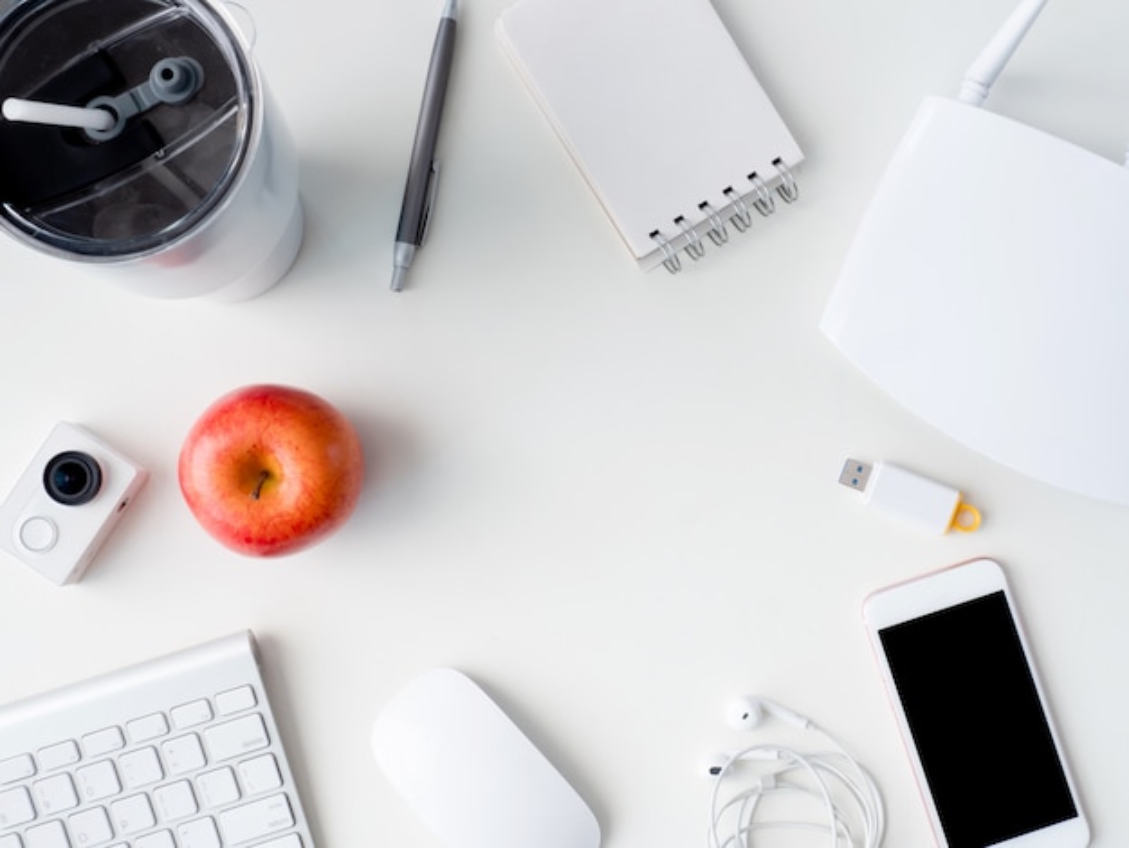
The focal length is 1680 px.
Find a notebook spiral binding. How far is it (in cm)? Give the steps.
Location: (729, 213)
Edges: (662, 255), (794, 175)
Size in the image = √((794 − 662)² + (255 − 175)²) = 154 px
Real size ≈ 6.8 cm
Depth = focal length × real size / size in the image = 1680 × 6.8 / 154 = 74.2 cm
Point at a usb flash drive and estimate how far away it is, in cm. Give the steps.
Location: (909, 497)
Edges: (843, 470), (978, 524)
Size in the image = √((978 − 843)² + (524 − 470)²) = 145 px
Real size ≈ 6.6 cm
Depth = focal length × real size / size in the image = 1680 × 6.6 / 145 = 76.5 cm
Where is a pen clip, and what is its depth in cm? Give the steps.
Location: (428, 201)
Edges: (421, 246), (435, 161)
Size in the image = √((435 − 421)² + (246 − 161)²) = 86 px
Real size ≈ 3.8 cm
Depth = focal length × real size / size in the image = 1680 × 3.8 / 86 = 74.2 cm
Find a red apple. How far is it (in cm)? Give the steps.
Location: (271, 470)
Edges: (177, 475), (363, 464)
Size in the image = √((363 − 177)² + (475 − 464)²) = 186 px
Real size ≈ 7.8 cm
Depth = focal length × real size / size in the image = 1680 × 7.8 / 186 = 70.5 cm
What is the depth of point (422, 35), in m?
0.743
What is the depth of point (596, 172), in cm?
73.7
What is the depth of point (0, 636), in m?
0.738
